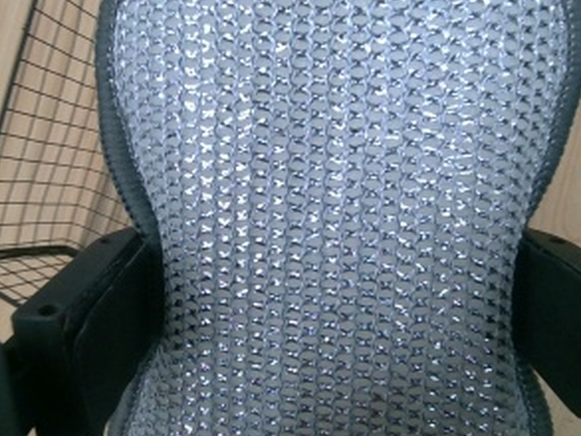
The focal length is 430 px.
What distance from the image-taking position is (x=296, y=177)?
74 mm

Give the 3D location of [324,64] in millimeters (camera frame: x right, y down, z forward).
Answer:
(5, -25, 71)

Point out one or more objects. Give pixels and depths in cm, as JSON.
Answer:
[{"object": "sponge", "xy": [344, 203], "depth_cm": 7.5}, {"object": "basket", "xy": [30, 165], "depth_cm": 30.5}]

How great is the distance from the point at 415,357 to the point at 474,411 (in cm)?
1.7

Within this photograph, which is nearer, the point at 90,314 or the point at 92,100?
the point at 90,314

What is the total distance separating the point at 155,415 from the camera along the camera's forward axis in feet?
0.268

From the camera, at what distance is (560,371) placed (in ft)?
0.246

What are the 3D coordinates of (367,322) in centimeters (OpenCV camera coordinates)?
(1.4, 1.9, 7.8)

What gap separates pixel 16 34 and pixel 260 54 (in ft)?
1.094

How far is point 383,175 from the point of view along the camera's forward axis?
0.245ft

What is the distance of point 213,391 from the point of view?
0.260ft

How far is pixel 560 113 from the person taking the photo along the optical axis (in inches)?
3.00

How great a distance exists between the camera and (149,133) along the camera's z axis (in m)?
0.075

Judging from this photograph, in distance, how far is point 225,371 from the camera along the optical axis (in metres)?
0.079

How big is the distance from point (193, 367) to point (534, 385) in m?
0.066

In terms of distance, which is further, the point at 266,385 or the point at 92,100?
the point at 92,100

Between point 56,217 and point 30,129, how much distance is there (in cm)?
6.8
